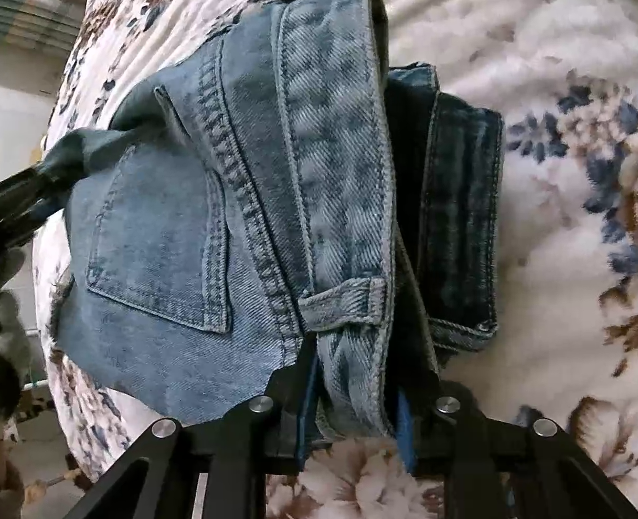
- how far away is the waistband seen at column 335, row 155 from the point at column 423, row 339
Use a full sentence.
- The vector from the point at column 423, row 339 to the waistband seen at column 335, row 155 has a length of 62 mm.
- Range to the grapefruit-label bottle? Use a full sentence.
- I can't answer that: there isn't a grapefruit-label bottle in the photo.
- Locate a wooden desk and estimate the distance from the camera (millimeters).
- I'd need a view that shows the wooden desk, and this one doesn't.
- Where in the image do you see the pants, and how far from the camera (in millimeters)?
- column 230, row 197, 125 mm
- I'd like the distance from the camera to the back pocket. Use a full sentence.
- Seen from the camera, the back pocket lies at a depth of 148 mm.
